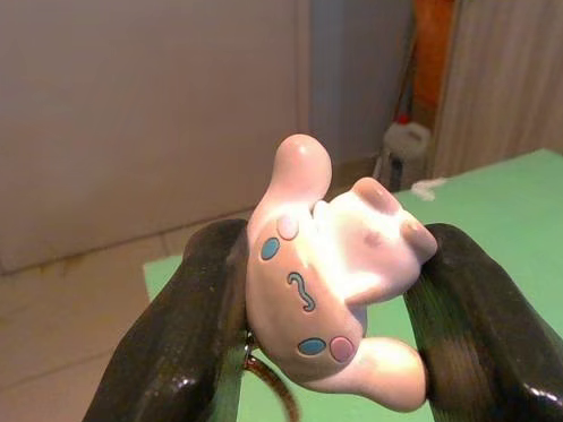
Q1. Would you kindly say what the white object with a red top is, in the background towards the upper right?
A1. A plastic jug or container

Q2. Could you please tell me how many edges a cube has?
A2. Twelve edges

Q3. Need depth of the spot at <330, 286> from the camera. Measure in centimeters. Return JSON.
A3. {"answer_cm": 7.4}

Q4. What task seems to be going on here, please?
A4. Gripping and lifting a small figure

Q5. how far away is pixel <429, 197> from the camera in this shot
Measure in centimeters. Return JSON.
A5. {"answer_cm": 57.0}

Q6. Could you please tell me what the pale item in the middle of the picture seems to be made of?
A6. Soft plastic or rubber

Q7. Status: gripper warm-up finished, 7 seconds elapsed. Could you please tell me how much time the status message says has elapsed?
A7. The status message says 7 seconds have elapsed.

